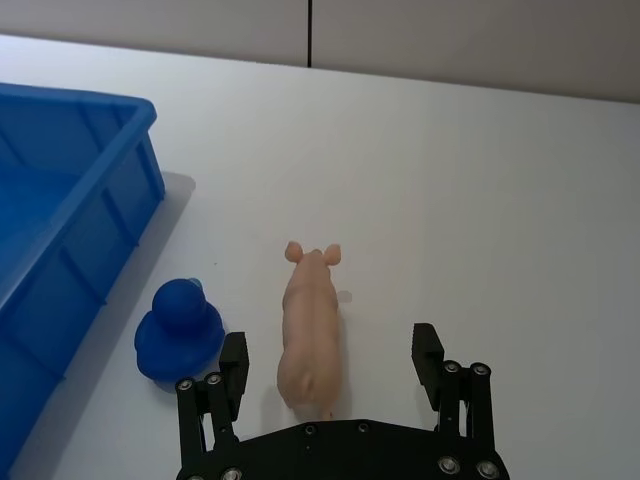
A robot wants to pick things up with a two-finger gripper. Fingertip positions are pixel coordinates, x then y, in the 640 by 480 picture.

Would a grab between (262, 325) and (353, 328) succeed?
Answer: Yes

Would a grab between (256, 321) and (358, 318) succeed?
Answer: Yes

